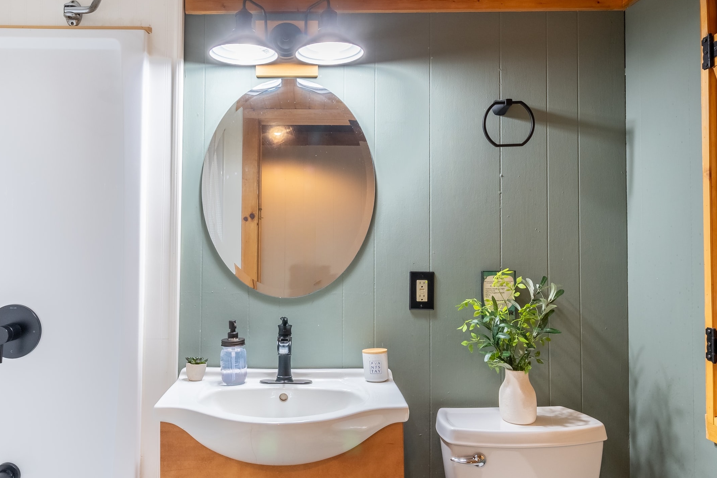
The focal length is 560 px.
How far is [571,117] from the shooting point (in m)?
2.01

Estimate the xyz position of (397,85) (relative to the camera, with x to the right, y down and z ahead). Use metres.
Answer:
(0.12, -0.52, 1.95)

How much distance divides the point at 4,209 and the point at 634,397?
2171 millimetres

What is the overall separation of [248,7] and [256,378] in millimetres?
1232

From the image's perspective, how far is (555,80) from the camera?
2.01 m

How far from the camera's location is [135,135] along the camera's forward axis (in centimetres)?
175

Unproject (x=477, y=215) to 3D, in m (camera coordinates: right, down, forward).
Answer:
(0.38, -0.08, 1.95)

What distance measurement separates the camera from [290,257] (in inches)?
73.3

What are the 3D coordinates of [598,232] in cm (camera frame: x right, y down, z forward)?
(79, -2, 201)

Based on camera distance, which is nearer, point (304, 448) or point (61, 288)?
point (304, 448)

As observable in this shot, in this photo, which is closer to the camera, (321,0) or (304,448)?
(304,448)

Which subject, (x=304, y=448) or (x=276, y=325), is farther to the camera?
(x=276, y=325)

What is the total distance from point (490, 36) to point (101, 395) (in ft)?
5.81

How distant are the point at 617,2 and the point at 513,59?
1.26 feet

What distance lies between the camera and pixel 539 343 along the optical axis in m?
1.90

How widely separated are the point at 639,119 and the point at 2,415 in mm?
2296

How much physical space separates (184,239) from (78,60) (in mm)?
700

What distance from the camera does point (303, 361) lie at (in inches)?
72.6

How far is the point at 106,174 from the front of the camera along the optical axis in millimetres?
1768

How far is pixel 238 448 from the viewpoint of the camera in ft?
4.52

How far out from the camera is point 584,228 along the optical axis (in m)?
2.00
